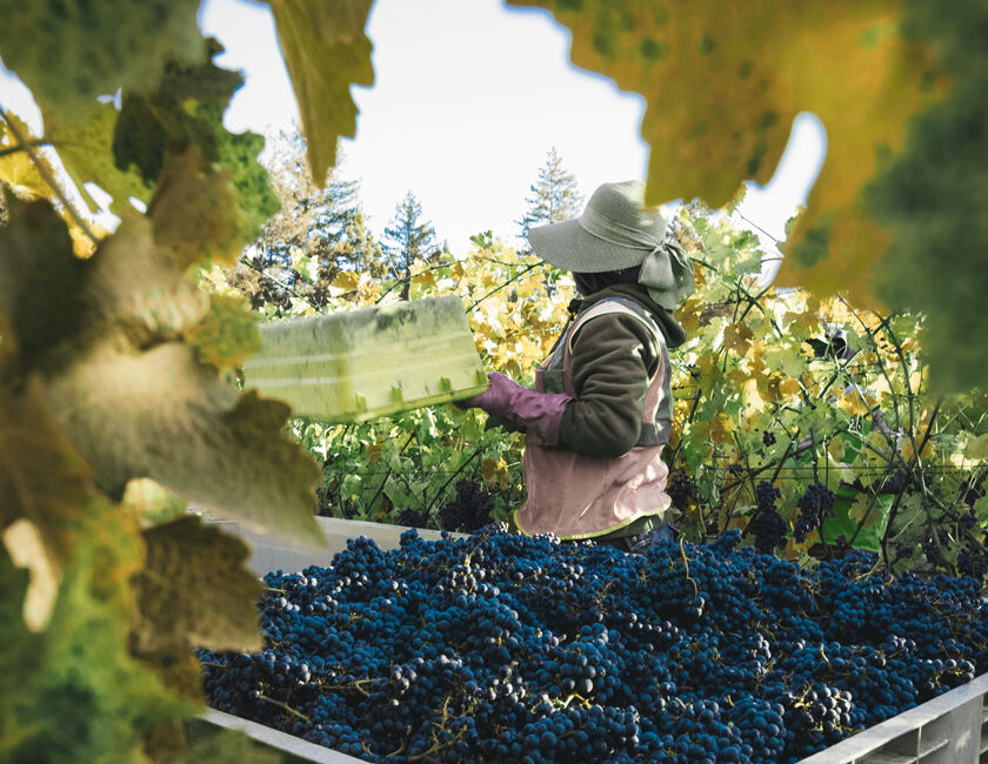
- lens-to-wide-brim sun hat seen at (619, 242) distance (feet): 11.1
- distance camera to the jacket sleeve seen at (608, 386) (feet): 10.5
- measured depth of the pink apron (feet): 10.9
